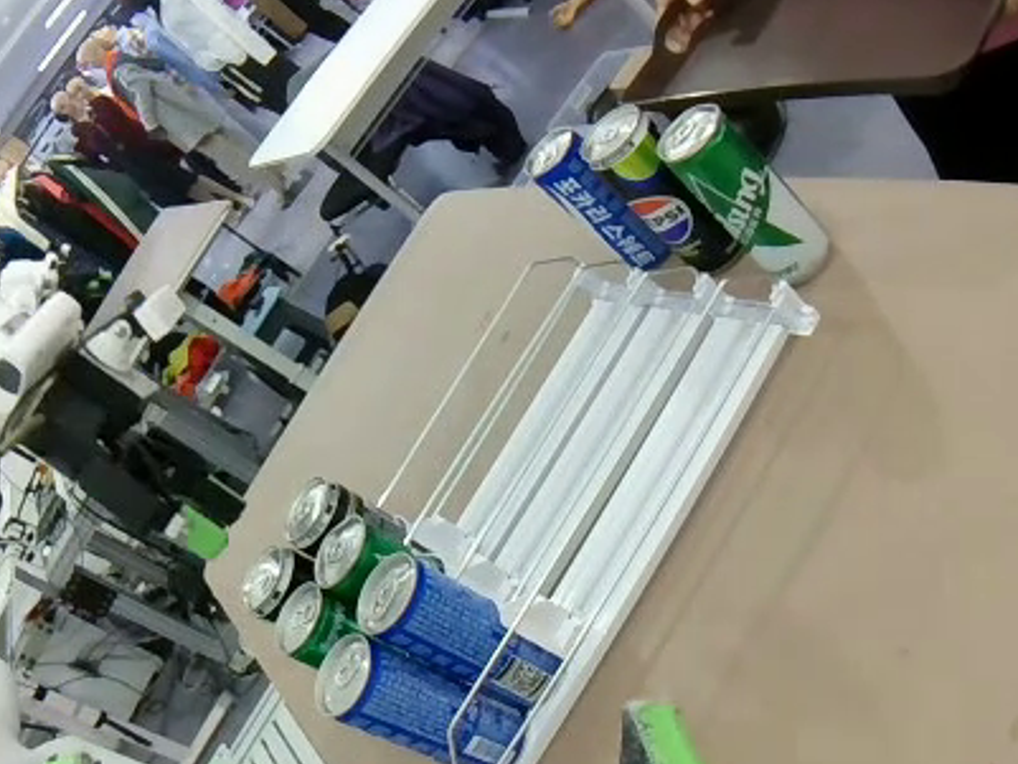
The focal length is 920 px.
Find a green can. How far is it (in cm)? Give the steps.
Pixel: (316, 623)
Edge pixels: (286, 651), (334, 603)
Apparent span = sqrt((334 - 286)**2 + (651 - 603)**2) = 68 px
Physical span ~ 4.6 cm
Depth = focal length * physical span / apparent span = 920 * 4.6 / 68 = 62.2 cm
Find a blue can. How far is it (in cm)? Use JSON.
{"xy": [559, 171], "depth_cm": 66.9}
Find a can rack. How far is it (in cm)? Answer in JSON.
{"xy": [643, 364], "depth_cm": 67.6}
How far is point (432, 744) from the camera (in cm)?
54.7
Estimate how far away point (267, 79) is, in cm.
453.2
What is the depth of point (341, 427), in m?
1.05
